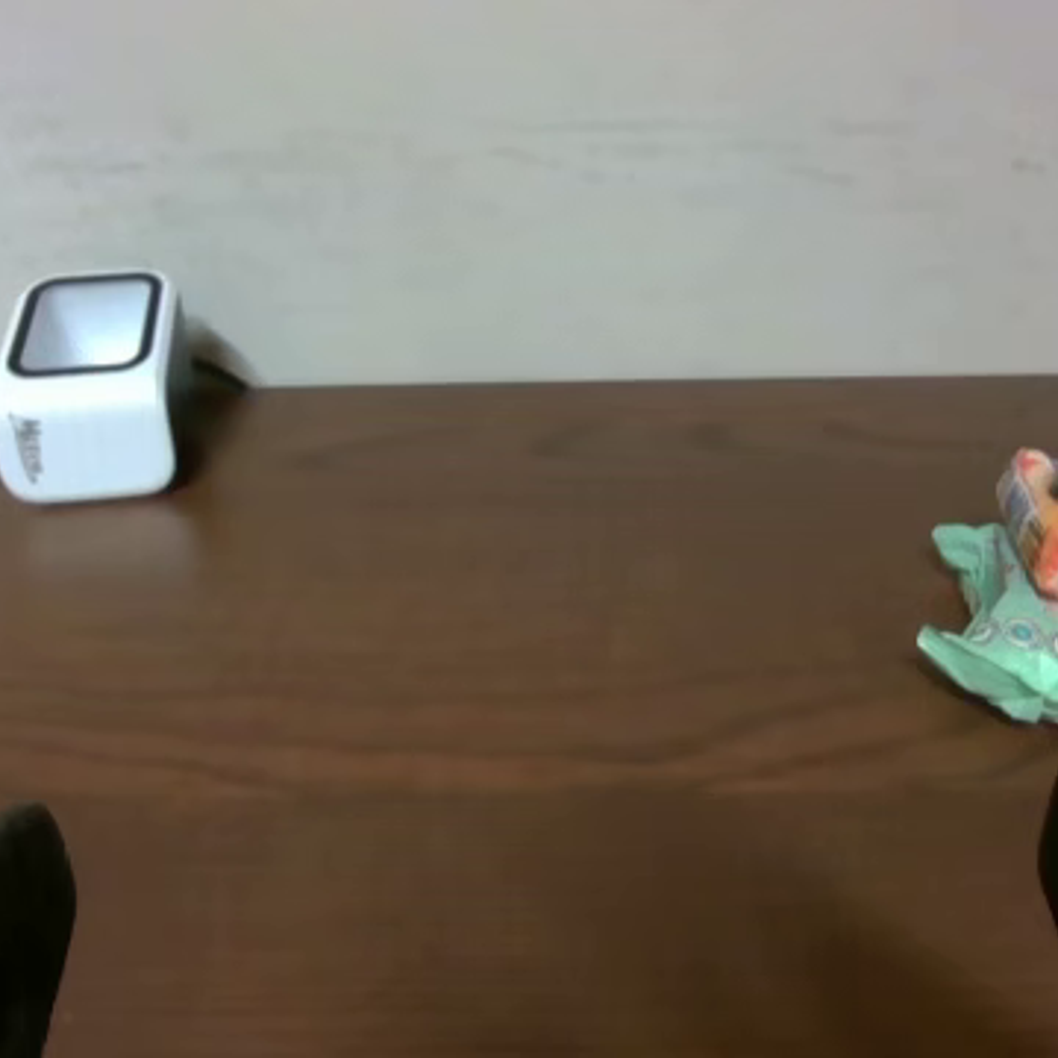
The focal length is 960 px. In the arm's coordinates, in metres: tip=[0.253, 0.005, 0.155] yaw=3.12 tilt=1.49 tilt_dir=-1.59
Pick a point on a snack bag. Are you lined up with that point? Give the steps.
Snack bag: at (1033, 659)
Where the gripper would land if lowered straight down: below the picture
Offset right in the picture ≈ 0.174 m
Offset up in the picture ≈ 0.203 m
Picture right, in the arm's axes = (cos(yaw), sin(yaw)) = (cos(3.12), sin(3.12)) = (-1.000, 0.022)
Picture up, in the arm's axes = (-sin(yaw), cos(yaw)) = (-0.022, -1.000)
Move = offset right × picture right + offset up × picture up = 0.174 × (-1.000, 0.022) + 0.203 × (-0.022, -1.000) = (-0.178, -0.199) m
New position = tip + move = (0.253, 0.005) + (-0.178, -0.199) = (0.075, -0.194) m
Distance to move = √((-0.178)² + (-0.199)²) = 0.267 m
Lined up (within 0.02 m)? 0.267 ≥ 0.02, so no
